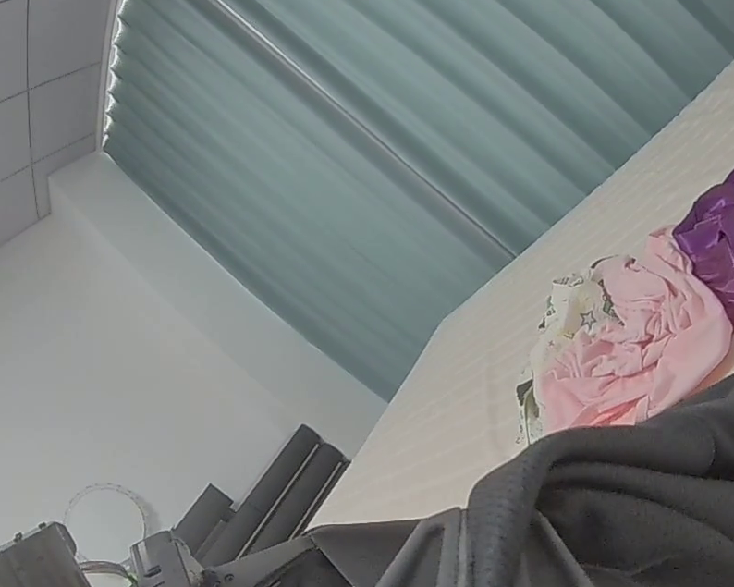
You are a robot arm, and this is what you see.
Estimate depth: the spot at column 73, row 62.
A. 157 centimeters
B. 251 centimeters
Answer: B. 251 centimeters
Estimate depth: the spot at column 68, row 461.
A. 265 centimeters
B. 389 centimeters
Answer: A. 265 centimeters
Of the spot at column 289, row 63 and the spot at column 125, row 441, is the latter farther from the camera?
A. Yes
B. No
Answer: A. Yes
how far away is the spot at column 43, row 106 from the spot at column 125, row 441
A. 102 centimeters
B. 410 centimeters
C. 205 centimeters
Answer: C. 205 centimeters
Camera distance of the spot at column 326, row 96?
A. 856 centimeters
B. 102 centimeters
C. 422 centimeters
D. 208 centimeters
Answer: D. 208 centimeters
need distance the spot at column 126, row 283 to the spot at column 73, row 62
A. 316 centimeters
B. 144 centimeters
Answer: B. 144 centimeters
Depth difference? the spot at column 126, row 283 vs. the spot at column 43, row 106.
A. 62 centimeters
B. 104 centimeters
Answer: A. 62 centimeters
